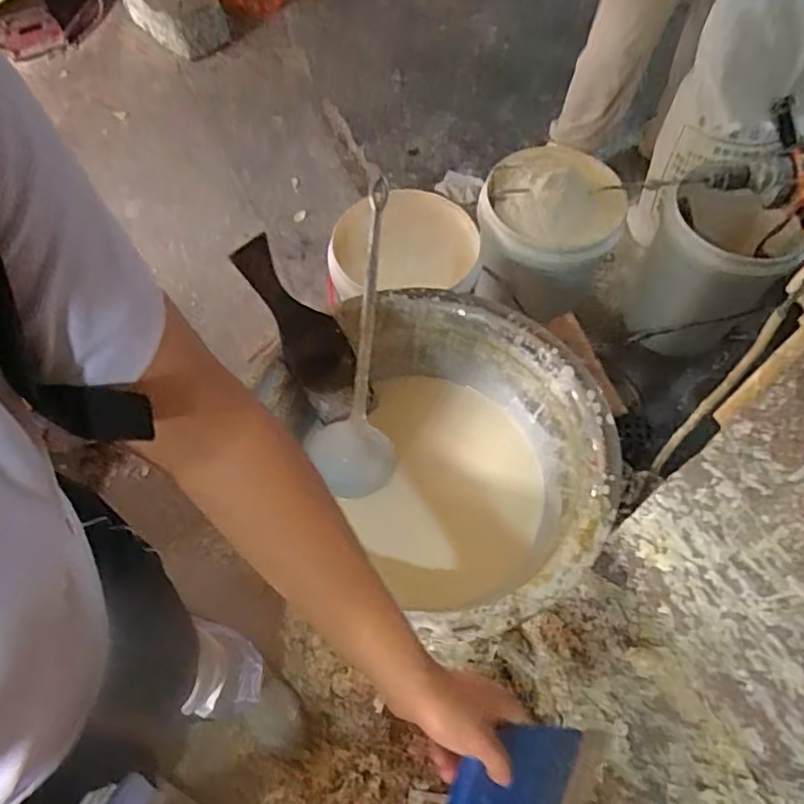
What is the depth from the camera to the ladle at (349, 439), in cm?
77.9
